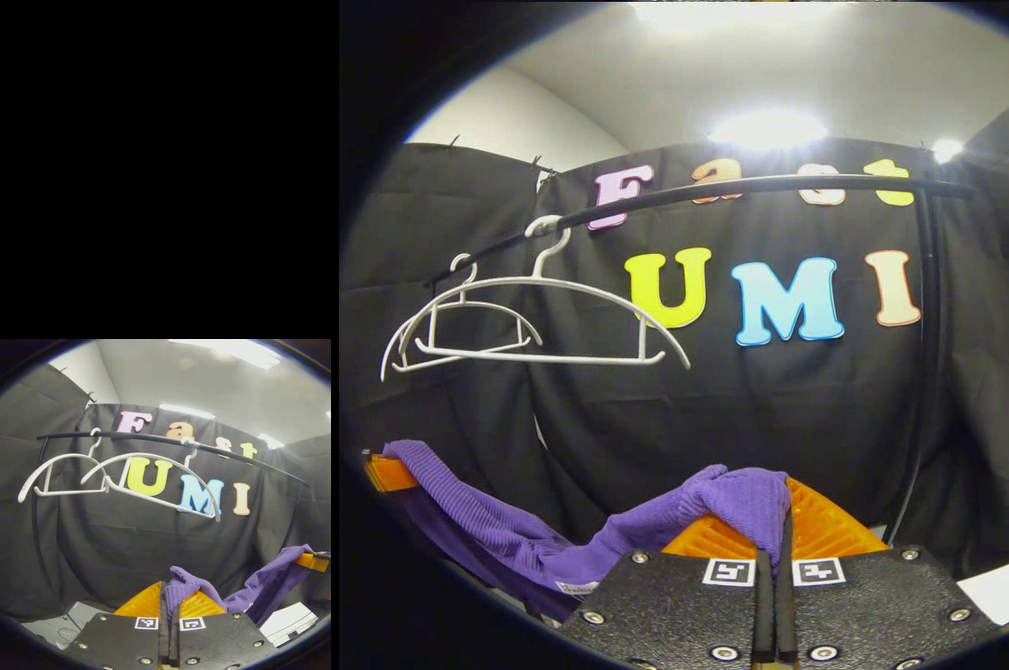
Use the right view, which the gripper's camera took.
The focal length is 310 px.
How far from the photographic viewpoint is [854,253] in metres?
0.927

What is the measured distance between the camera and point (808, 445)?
35.90 inches

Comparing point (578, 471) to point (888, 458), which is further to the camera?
point (578, 471)

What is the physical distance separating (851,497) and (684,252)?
4.187 ft

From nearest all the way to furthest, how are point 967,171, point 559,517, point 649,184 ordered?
point 967,171, point 559,517, point 649,184

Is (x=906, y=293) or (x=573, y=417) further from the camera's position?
(x=573, y=417)

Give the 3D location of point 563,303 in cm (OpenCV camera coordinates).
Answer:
(-46.5, -14.5, 116.9)

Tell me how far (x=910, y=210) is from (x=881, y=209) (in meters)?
0.142

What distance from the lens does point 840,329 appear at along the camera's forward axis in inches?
36.21

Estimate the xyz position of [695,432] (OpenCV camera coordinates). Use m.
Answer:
(0.061, 0.388, 1.004)

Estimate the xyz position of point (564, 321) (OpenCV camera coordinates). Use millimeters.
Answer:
(-448, -61, 1157)

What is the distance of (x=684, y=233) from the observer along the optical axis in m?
1.104

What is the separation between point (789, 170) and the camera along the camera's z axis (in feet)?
3.341

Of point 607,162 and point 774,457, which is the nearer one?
point 774,457

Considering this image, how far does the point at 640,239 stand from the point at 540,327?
567 millimetres

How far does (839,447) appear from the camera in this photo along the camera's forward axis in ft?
2.906

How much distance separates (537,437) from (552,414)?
128mm

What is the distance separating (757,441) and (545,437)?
87.8cm

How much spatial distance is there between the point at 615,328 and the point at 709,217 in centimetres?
59.4

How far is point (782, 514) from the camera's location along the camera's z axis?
89mm

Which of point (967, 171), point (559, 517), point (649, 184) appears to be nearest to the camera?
point (967, 171)

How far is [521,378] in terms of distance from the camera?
107.5 cm

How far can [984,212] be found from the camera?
511 mm
